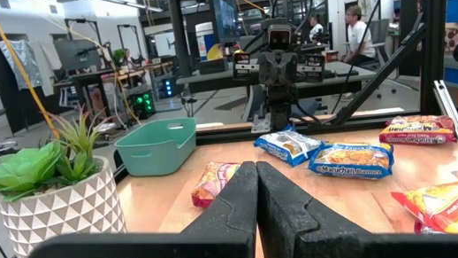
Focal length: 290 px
Turned upside down by a half turn, would the image show the potted green plant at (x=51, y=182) in its right half?
=> yes
If the robot visits the potted green plant first and then the blue-and-white plastic Maruchan noodle packet at (x=354, y=160), which way does it travel between them, left or right?
=> right
As a diptych made by cutting this image in two, which panel shows the blue-and-white plastic Maruchan noodle packet at (x=354, y=160), left or right?
=> right
With only the camera's flash as light, would the potted green plant receive less flash light than the blue-and-white plastic Maruchan noodle packet at (x=354, y=160)?
=> no
